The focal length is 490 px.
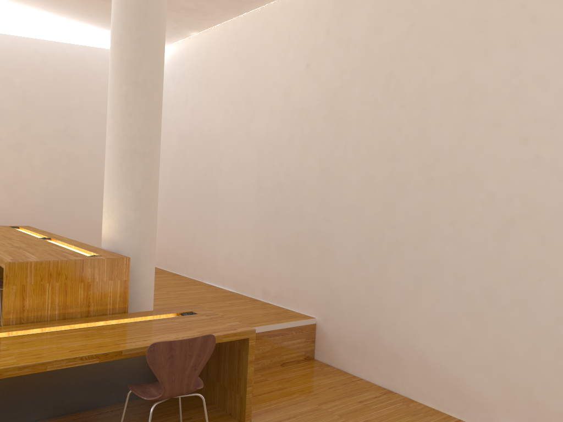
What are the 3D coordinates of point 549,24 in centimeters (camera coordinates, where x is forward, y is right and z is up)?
(294, 162, 113)

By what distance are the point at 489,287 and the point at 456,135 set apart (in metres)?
1.06

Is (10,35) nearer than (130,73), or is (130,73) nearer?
(130,73)

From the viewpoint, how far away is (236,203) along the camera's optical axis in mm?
5557

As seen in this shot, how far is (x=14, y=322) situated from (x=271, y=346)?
201 centimetres

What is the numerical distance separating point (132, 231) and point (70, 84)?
3.67 m

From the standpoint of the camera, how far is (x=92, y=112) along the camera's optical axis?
22.0ft

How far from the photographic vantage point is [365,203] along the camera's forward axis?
4.05 m

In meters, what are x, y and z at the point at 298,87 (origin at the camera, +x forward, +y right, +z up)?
(4.75, 0.17, 1.20)

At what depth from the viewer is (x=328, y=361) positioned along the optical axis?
14.2 feet

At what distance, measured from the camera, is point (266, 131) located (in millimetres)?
5136

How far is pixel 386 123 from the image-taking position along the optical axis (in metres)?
3.90

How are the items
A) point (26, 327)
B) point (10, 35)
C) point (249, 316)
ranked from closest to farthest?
1. point (26, 327)
2. point (249, 316)
3. point (10, 35)

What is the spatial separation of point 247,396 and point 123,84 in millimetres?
2476

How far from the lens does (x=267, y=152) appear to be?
5.12 metres

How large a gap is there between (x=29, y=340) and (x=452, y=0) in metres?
3.48

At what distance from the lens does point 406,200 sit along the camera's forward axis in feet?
12.2

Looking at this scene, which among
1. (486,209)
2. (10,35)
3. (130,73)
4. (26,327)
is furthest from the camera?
(10,35)

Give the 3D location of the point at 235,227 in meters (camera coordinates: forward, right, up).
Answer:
(5.56, -0.53, -0.19)

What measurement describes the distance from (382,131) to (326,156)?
661 mm

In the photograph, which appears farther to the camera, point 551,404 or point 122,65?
point 122,65

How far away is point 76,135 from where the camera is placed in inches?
259
